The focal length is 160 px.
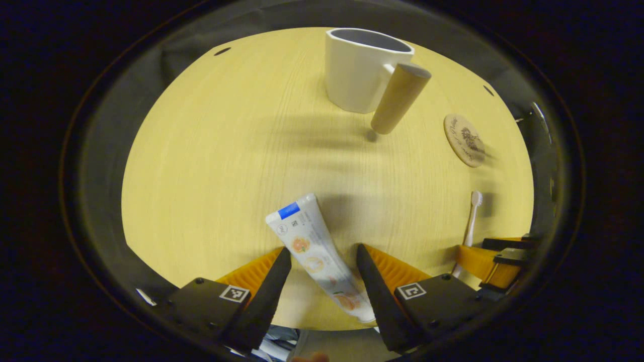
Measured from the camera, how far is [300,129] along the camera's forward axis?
17.0 cm

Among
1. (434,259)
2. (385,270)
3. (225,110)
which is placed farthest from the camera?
(225,110)

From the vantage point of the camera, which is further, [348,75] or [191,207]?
[191,207]

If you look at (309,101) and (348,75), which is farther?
(309,101)

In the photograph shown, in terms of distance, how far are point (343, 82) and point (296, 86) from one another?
8.8 cm

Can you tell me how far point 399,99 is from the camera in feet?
0.290

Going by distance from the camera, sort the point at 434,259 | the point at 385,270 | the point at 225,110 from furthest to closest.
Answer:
the point at 225,110 → the point at 434,259 → the point at 385,270

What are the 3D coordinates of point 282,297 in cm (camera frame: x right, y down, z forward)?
(-4.6, 15.2, 13.4)

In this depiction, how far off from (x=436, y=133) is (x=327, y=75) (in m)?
0.167

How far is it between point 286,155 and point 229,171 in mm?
72

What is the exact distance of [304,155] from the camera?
6.47 inches

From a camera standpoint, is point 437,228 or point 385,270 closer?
point 385,270

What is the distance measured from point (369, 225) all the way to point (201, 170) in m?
0.213

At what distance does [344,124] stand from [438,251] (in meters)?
0.216

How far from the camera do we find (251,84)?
7.32 inches

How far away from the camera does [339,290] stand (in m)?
0.124

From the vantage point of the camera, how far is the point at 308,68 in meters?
0.190

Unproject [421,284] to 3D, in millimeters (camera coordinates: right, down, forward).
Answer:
(59, 68, 61)

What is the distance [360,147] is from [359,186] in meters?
0.048

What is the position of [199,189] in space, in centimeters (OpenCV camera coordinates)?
(-15.3, 1.1, 15.7)

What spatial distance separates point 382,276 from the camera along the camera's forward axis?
87 millimetres

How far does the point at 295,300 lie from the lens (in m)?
0.133

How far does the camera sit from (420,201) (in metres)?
0.155
